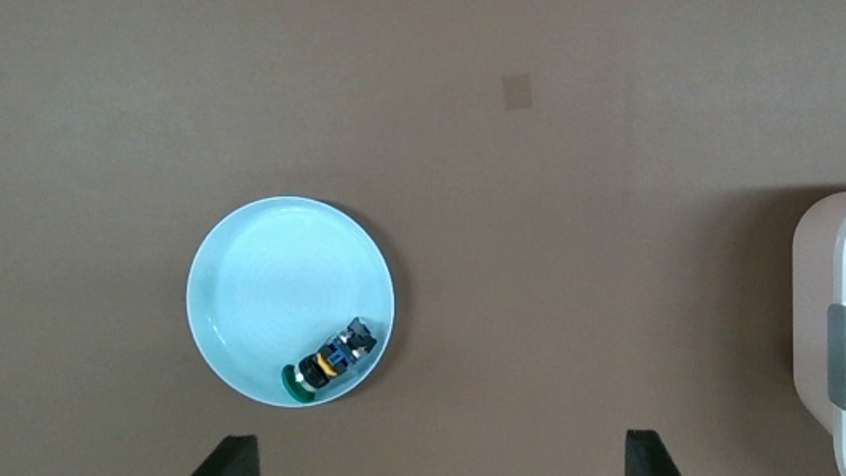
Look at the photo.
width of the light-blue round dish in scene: 18.4 cm.
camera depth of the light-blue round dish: 55.0 cm.
